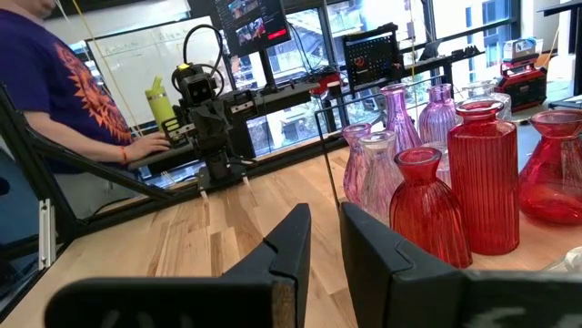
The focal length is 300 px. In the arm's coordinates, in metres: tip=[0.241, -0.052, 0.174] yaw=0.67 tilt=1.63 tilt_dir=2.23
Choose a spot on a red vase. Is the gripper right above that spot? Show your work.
Red vase: pixel (550, 176)
Where the gripper would land: below the picture
Gap right in the picture: about 0.210 m
Gap up in the picture: about 0.160 m
Picture right, in the arm's axes = (cos(yaw), sin(yaw)) = (cos(0.67), sin(0.67)) = (0.784, 0.621)
Picture up, in the arm's axes = (-sin(yaw), cos(yaw)) = (-0.621, 0.784)
Move = gap right * picture right + gap up * picture up = 0.210 * (0.784, 0.621) + 0.160 * (-0.621, 0.784) = (0.065, 0.256) m
New position = tip + move = (0.241, -0.052) + (0.065, 0.256) = (0.306, 0.204) m
Length of the move = sqrt(0.065^2 + 0.256^2) = 0.264 m
Lined up (within 0.02 m)? 0.264 >= 0.02, so no
